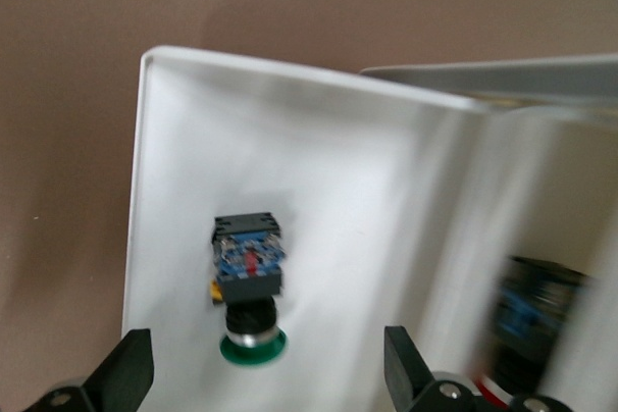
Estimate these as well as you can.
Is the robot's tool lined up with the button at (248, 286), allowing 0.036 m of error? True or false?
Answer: True
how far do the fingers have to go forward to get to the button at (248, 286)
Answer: About 8 cm
